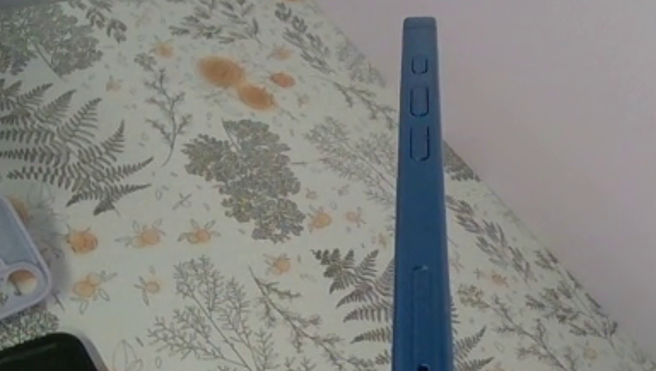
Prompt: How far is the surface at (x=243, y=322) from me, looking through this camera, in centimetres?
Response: Estimated at 50.6cm.

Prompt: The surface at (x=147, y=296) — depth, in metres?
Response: Estimated at 0.502m.

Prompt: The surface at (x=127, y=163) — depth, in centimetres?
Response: I'd estimate 57.6cm.

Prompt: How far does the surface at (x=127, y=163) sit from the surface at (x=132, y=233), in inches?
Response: The distance is about 2.6in.

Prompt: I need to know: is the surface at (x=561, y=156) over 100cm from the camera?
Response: No.

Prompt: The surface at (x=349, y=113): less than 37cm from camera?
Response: No.

